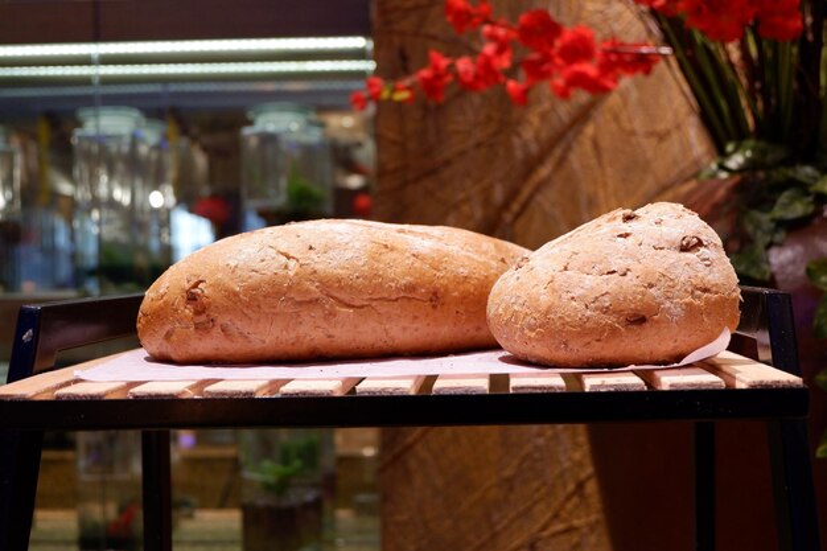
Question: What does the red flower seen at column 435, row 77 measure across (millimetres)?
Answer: My estimate is 31 millimetres.

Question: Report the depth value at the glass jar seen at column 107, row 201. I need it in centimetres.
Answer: Looks like 167.2 centimetres.

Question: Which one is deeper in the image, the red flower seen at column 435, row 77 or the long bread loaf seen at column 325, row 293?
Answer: The red flower is further away.

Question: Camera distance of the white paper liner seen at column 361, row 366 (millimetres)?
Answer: It's roughly 855 millimetres from the lens.

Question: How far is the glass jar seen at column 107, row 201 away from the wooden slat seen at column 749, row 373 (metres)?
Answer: Somewhere around 1.043 metres.

